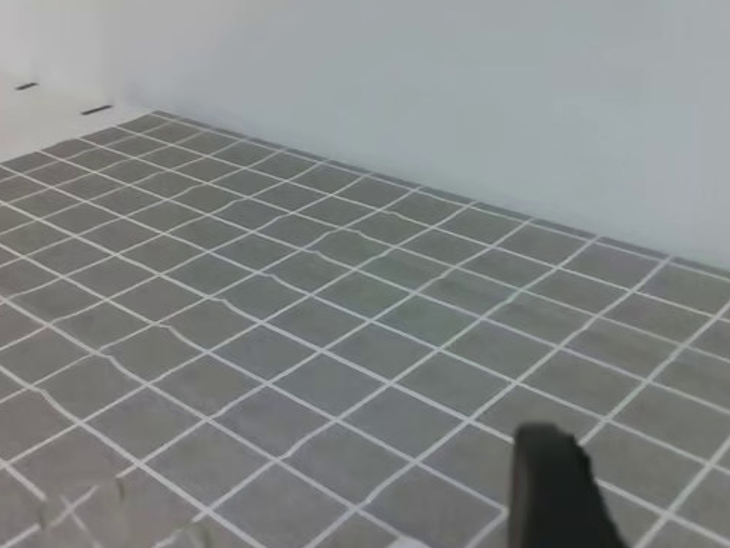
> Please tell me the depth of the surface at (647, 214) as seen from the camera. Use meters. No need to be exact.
0.57 meters
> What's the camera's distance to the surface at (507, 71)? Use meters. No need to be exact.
0.59 meters
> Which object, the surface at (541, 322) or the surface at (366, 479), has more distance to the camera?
The surface at (541, 322)
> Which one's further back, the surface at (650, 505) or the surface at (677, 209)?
The surface at (677, 209)
